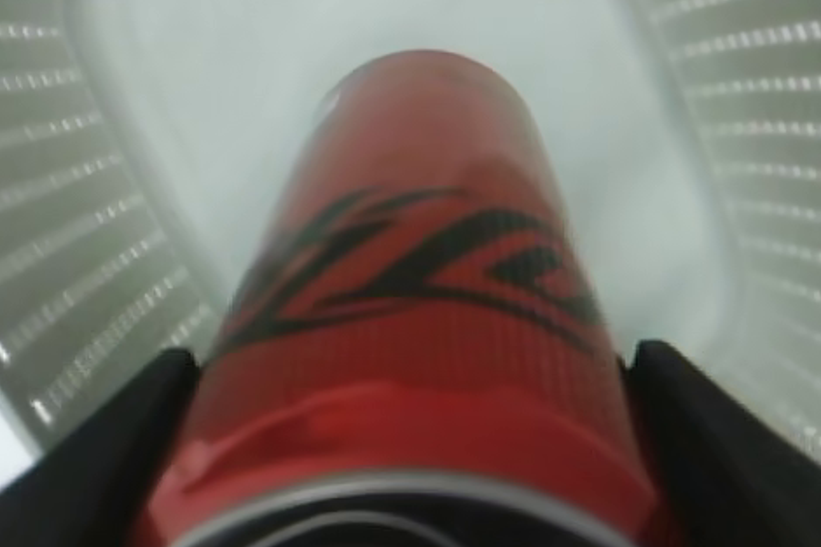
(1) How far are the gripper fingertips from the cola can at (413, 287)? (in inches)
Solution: approx. 1.6 inches
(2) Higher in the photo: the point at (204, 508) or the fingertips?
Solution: the fingertips
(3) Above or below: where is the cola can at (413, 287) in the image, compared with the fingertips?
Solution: above
